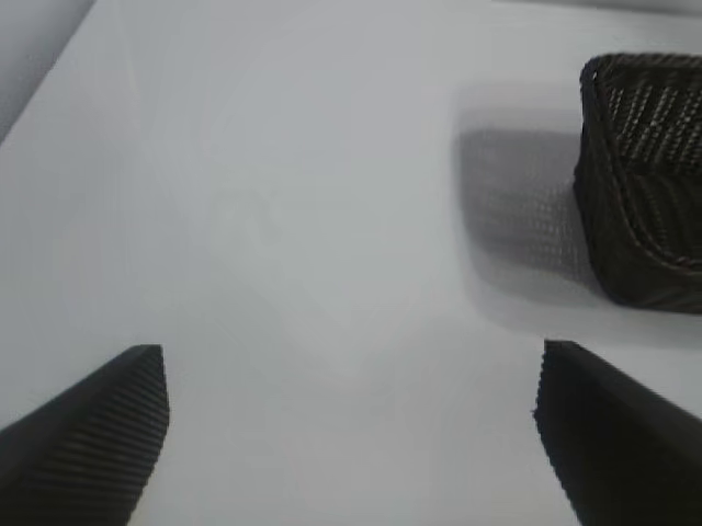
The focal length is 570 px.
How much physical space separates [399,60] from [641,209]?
264 mm

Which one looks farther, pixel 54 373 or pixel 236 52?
pixel 236 52

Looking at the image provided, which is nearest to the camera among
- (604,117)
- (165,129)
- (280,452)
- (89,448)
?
(89,448)

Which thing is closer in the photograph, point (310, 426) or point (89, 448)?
point (89, 448)

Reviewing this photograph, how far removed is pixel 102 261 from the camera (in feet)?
1.32

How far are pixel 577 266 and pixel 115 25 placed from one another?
488mm

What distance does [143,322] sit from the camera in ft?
1.23

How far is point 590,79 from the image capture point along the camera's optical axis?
0.41 m

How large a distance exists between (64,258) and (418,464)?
278 mm

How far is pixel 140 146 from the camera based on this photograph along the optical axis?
474mm

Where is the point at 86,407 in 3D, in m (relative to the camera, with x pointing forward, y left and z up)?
(0.090, 0.043, -0.025)

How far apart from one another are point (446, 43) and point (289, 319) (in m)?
0.35

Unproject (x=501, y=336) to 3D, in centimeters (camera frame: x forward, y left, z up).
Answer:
(38.9, -9.9, -6.0)

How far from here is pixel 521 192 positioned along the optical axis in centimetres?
47.1

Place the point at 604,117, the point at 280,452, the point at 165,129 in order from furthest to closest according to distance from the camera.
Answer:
the point at 165,129 → the point at 604,117 → the point at 280,452

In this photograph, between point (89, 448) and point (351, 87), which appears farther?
point (351, 87)

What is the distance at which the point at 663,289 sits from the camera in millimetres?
368

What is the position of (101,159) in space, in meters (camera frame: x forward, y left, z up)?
(0.462, 0.208, 0.073)

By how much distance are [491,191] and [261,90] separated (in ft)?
0.75

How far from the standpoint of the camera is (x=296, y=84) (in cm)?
53.2

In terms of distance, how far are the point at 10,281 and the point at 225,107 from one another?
22.4cm

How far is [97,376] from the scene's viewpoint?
10.1 cm

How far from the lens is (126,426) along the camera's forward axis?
102 mm
